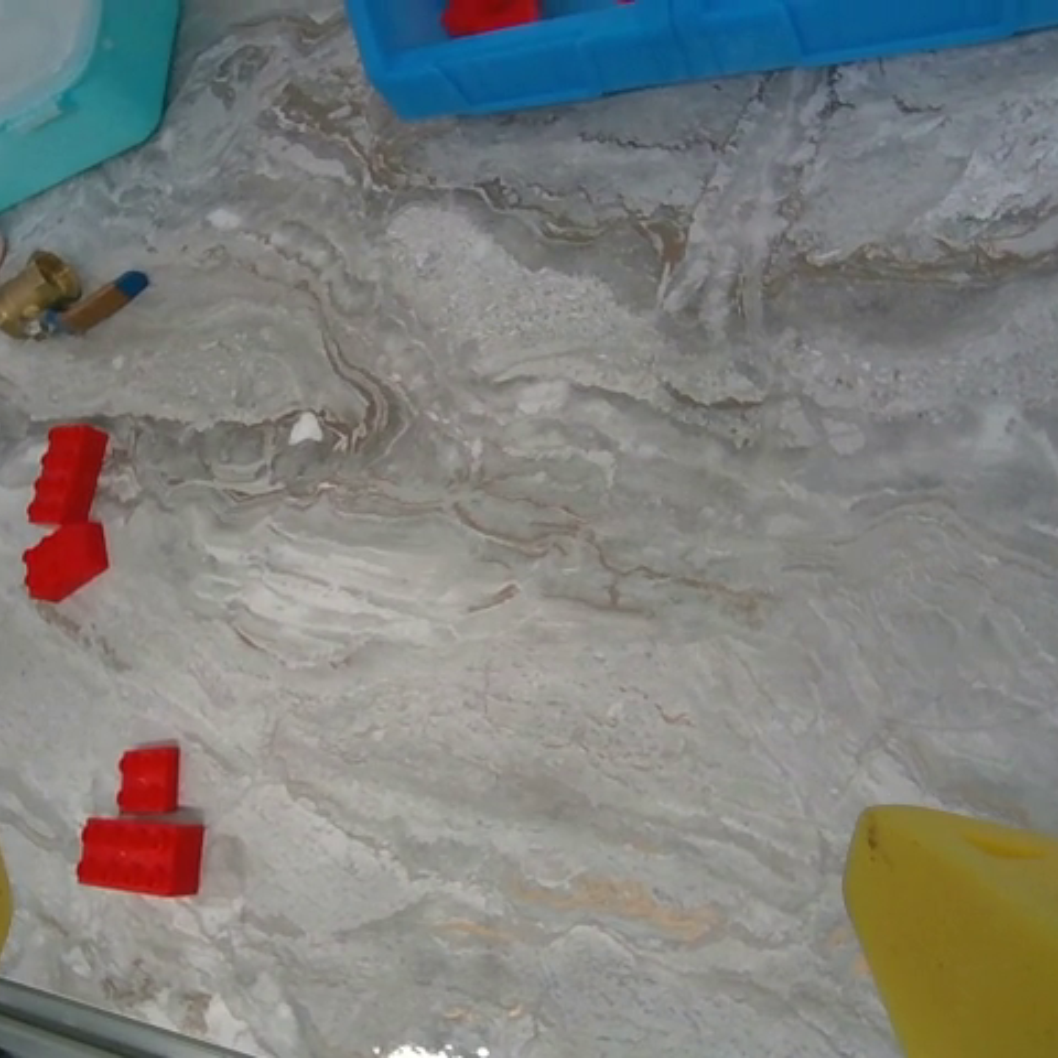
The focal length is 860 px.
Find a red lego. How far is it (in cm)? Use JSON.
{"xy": [128, 854], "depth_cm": 40.8}
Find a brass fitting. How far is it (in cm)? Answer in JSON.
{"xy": [45, 285], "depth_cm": 57.8}
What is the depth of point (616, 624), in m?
0.336
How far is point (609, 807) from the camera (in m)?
0.318
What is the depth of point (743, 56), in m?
0.340
